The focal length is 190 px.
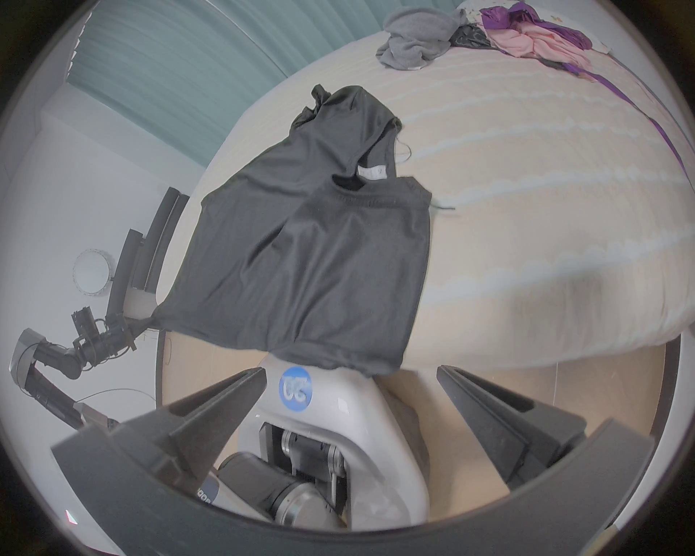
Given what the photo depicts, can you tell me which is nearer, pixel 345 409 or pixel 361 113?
pixel 361 113

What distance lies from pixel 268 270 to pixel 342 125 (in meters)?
0.250

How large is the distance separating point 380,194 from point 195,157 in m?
2.811

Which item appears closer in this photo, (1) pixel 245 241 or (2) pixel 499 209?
(2) pixel 499 209

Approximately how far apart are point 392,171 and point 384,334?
164 mm

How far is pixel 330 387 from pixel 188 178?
274.9 centimetres

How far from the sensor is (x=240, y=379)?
72 mm

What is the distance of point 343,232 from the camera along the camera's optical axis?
182 millimetres

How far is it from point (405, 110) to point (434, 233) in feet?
0.671

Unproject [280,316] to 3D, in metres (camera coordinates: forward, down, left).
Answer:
(0.199, 0.042, 0.073)

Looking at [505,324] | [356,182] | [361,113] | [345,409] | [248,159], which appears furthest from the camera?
[248,159]

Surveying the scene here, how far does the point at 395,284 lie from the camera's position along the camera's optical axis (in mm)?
147

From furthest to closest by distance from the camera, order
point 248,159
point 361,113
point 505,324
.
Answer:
1. point 248,159
2. point 361,113
3. point 505,324

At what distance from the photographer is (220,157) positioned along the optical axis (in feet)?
2.289

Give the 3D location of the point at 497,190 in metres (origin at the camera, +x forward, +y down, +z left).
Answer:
(0.124, -0.075, -0.128)

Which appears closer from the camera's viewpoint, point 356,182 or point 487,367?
point 487,367

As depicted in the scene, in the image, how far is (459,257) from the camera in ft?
0.424

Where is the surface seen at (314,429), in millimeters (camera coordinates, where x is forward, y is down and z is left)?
(311, 301, 65)

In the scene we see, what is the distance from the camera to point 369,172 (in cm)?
19.5

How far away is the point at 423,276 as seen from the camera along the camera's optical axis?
13.9 centimetres

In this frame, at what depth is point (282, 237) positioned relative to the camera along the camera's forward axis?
0.757 feet

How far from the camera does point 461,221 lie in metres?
0.135

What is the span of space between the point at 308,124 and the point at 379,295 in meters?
0.359
